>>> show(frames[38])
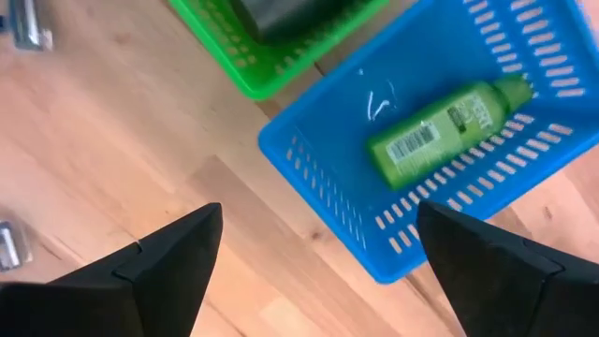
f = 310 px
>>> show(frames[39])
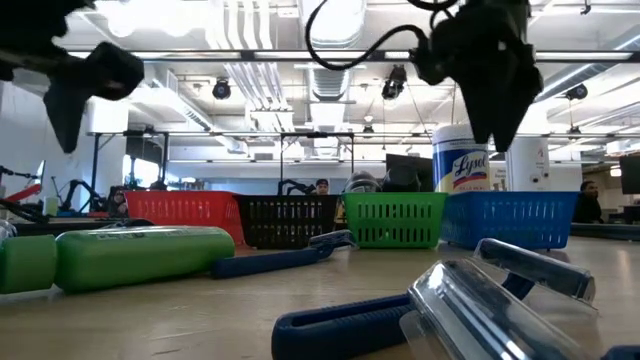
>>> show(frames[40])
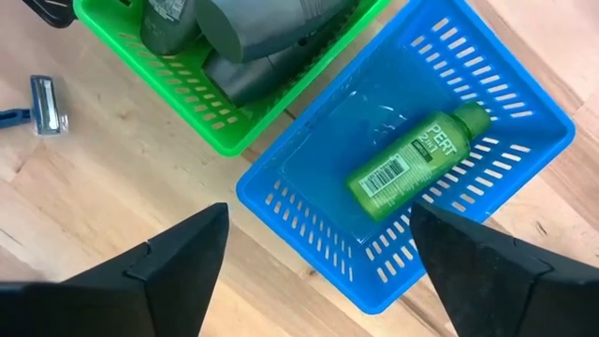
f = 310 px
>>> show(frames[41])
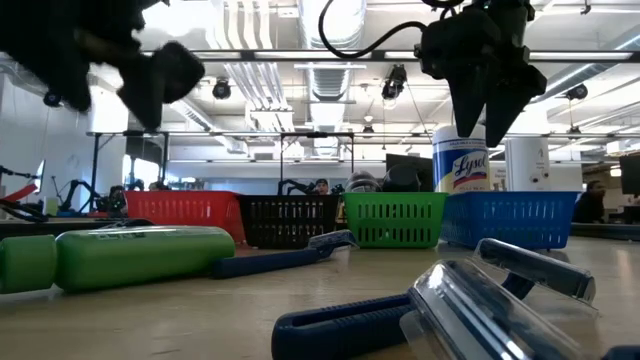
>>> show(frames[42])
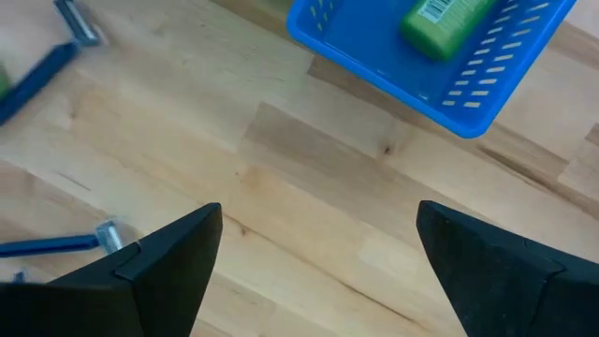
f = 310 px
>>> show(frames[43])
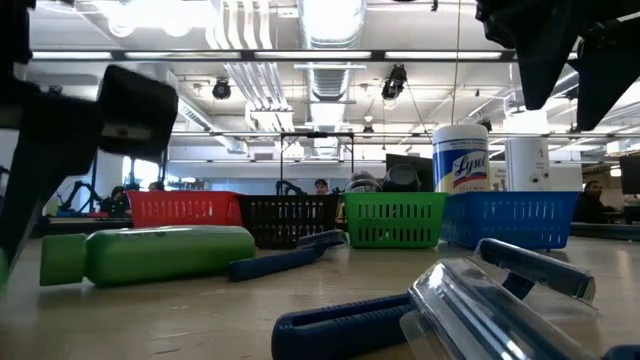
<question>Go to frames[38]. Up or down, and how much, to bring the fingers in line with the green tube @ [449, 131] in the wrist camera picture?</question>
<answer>Up: 1.4 centimetres.</answer>
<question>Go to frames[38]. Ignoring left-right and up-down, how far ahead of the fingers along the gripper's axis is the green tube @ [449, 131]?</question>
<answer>Around 7.6 centimetres.</answer>
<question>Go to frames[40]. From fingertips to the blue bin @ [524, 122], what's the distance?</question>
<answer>Around 14.1 centimetres.</answer>
